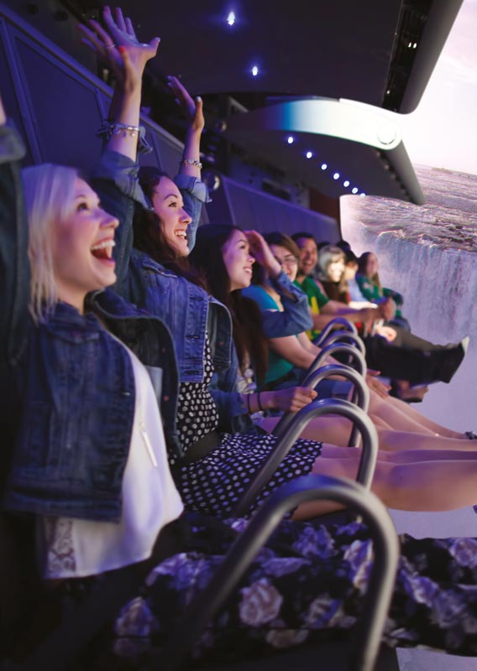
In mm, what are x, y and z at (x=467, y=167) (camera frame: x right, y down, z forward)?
(1483, -1091, 4102)

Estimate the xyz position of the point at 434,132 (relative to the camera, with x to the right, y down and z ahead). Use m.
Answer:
(1.41, -1.45, 4.54)

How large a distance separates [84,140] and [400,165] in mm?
6354

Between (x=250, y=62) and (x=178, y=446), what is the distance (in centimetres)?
426

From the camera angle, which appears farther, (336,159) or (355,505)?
(336,159)

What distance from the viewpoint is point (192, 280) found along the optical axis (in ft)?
6.08

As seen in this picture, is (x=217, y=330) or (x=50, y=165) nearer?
(x=50, y=165)

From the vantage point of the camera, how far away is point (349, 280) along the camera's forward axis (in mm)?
5188

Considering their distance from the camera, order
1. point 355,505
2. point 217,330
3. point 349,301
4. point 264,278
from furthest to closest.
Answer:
point 349,301 → point 264,278 → point 217,330 → point 355,505

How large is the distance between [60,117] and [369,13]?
8.36 ft

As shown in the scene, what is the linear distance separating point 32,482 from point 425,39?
15.7 ft

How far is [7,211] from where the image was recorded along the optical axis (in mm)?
909

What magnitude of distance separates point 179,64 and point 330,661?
4.69 m

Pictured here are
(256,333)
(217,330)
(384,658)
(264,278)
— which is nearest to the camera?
(384,658)

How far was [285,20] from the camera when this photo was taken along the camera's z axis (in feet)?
14.0

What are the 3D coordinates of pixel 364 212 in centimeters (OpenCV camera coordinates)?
(189, -185, 952)

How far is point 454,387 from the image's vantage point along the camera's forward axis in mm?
4273

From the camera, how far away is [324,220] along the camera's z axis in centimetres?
963

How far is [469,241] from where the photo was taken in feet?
14.8

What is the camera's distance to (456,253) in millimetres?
4672

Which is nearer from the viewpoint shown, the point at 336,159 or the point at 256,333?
the point at 256,333

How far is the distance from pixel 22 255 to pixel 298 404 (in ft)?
3.19

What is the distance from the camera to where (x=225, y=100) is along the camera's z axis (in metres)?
7.19
